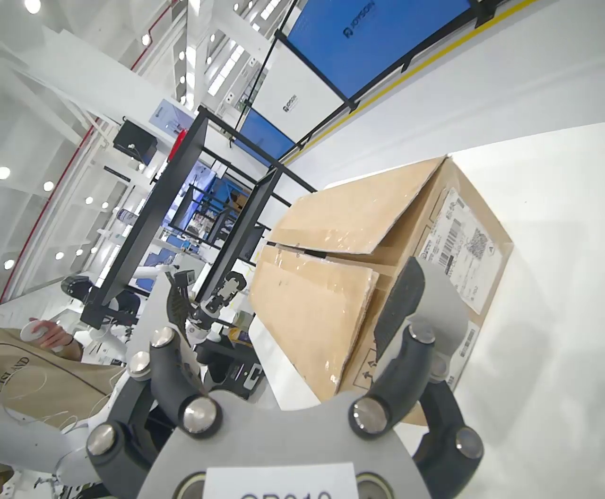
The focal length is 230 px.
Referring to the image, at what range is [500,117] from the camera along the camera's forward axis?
3.369 feet

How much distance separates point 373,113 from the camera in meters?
2.217

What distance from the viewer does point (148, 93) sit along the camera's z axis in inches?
126.49

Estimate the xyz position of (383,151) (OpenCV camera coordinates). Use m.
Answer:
(0.683, -0.743, 1.748)

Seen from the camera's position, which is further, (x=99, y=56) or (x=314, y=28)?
(x=99, y=56)

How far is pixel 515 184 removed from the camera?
0.932 feet

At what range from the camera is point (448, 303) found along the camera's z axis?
7.9 cm

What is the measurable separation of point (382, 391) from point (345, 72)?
2.904 m

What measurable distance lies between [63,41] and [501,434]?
5.157 m

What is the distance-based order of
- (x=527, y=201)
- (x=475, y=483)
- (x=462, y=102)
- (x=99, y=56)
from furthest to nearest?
(x=99, y=56) > (x=462, y=102) > (x=527, y=201) > (x=475, y=483)

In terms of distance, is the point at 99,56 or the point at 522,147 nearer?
the point at 522,147

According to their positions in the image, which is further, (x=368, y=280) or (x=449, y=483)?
(x=368, y=280)

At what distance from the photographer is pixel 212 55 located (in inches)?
185.77

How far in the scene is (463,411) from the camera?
0.233 meters

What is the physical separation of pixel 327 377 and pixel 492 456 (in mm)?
183

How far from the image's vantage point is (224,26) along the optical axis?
416.2cm

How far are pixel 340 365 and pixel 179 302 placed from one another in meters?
0.141

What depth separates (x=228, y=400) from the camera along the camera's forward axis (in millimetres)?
61

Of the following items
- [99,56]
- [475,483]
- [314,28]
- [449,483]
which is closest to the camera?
[449,483]

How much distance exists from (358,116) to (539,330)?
281.9 cm

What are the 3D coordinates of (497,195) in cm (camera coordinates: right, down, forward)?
(27.8, -7.2, 29.8)

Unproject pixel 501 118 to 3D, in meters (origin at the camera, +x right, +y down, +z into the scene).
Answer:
(0.998, -0.628, 1.017)

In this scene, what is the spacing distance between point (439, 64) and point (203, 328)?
2367 mm
